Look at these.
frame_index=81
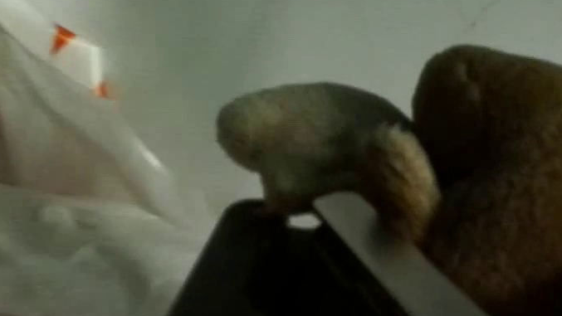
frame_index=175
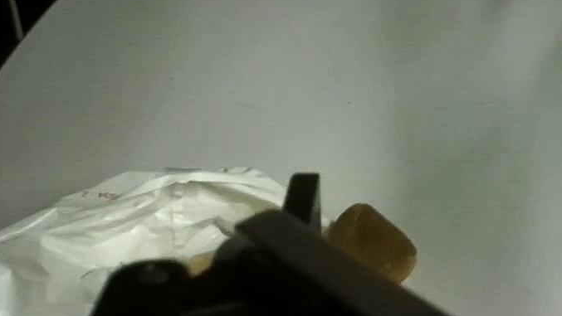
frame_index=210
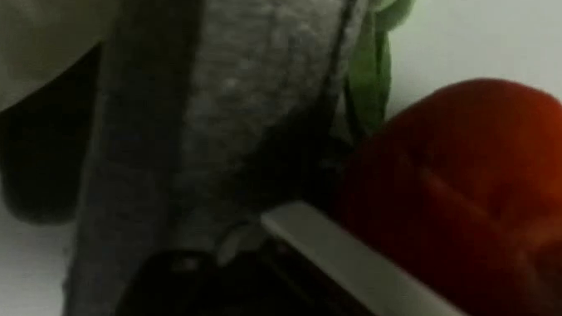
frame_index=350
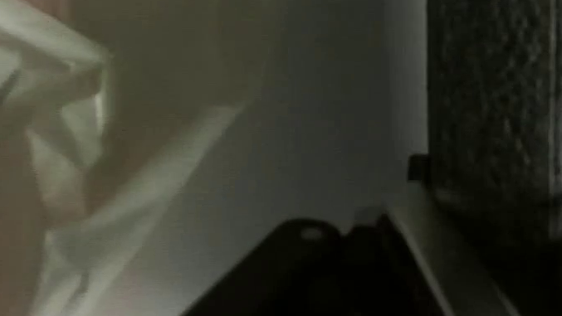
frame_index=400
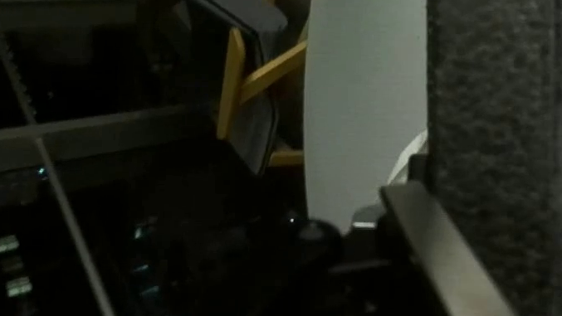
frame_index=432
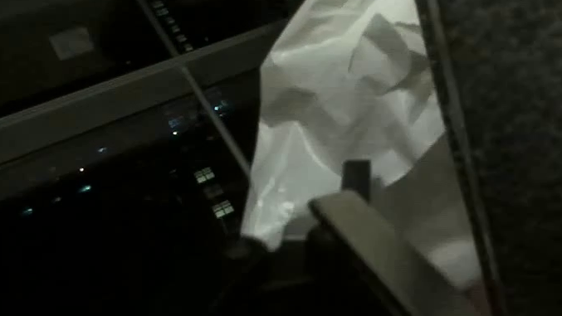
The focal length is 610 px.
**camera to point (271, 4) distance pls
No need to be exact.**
About 3010 millimeters.

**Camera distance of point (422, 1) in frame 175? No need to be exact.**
Roughly 362 millimeters.

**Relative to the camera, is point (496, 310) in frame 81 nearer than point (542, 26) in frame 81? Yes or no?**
yes

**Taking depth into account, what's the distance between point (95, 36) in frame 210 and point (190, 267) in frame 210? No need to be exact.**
My estimate is 113 millimeters.

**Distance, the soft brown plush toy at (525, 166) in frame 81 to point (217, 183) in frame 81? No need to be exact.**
Estimated: 192 millimeters.

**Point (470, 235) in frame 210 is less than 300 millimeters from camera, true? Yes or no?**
yes

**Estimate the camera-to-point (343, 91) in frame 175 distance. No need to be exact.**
Depth: 385 millimeters.

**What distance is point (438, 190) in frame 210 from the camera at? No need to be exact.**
Maybe 114 millimeters.

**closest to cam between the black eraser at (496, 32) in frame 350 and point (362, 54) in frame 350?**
I'd say the black eraser at (496, 32) in frame 350.

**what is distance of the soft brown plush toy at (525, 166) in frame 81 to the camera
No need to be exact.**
The soft brown plush toy at (525, 166) in frame 81 sits about 108 millimeters away.

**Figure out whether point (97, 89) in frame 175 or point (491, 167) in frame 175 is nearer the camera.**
Pretty sure it's point (491, 167) in frame 175.

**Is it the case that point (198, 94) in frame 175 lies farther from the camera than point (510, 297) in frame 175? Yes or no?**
yes

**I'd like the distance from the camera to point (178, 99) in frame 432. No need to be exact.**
It's 2590 millimeters away.

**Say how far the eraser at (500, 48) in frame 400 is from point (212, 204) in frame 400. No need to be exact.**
Estimated: 2639 millimeters.

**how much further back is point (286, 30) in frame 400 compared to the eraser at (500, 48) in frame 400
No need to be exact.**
My estimate is 1847 millimeters.

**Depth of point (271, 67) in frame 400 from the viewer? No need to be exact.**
That's 1776 millimeters.

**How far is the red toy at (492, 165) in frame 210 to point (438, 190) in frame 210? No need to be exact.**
Around 11 millimeters.

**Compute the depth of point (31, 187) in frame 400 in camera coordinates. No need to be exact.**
Its depth is about 2548 millimeters.

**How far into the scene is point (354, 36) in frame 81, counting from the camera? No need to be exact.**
255 millimeters, roughly.

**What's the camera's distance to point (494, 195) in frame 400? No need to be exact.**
Looks like 109 millimeters.

